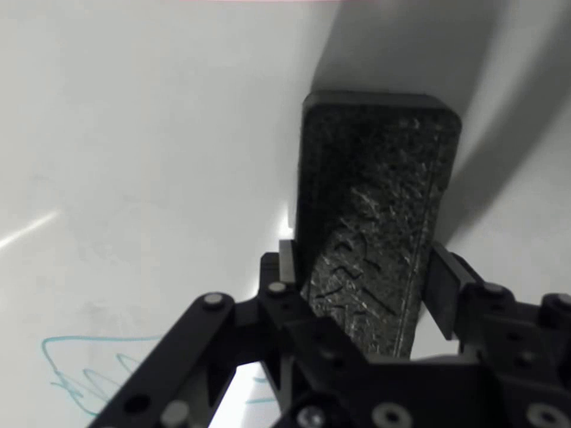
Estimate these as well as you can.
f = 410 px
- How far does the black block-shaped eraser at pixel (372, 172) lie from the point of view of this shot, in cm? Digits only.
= 13.8
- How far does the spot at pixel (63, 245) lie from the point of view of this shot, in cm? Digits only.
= 21.0
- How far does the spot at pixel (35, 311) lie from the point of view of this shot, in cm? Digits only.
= 23.2
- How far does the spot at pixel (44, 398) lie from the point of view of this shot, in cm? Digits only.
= 26.4
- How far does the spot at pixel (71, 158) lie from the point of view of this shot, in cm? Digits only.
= 18.6
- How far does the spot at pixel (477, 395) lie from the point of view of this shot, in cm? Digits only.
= 8.6
